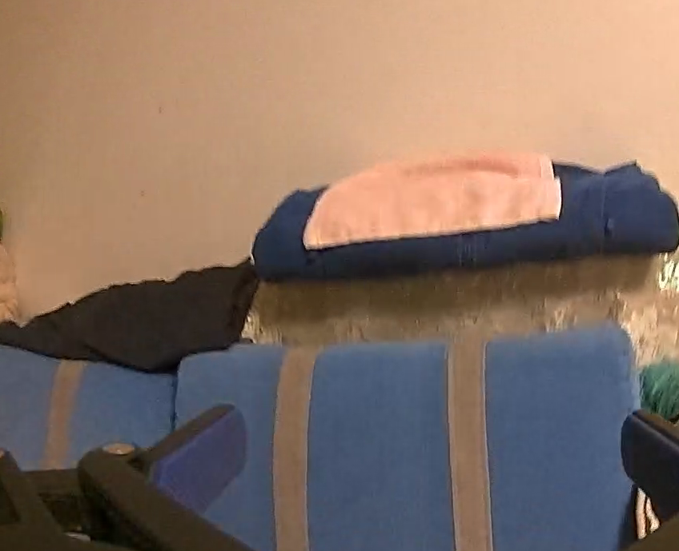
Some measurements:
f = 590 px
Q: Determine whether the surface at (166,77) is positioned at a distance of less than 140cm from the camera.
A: yes
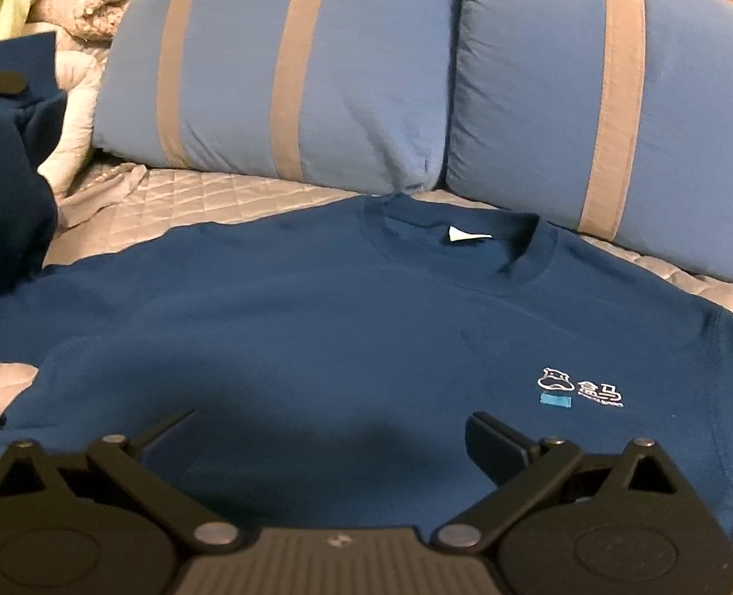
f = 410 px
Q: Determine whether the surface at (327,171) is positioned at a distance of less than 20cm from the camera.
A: no
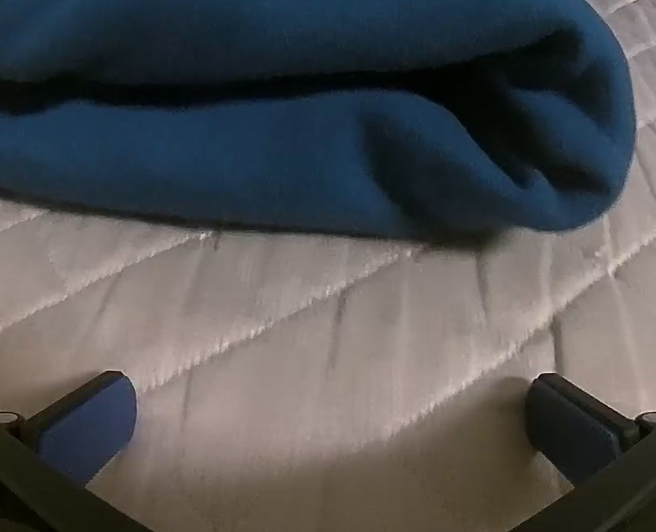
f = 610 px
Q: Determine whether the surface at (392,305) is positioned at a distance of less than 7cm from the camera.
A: no
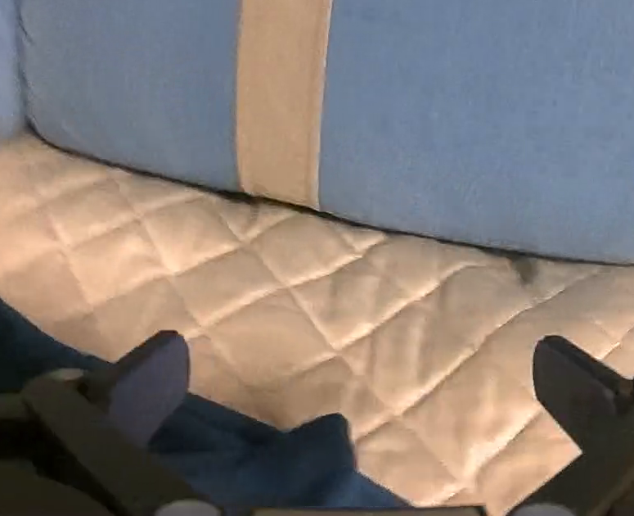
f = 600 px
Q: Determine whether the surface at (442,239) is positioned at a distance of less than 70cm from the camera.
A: yes
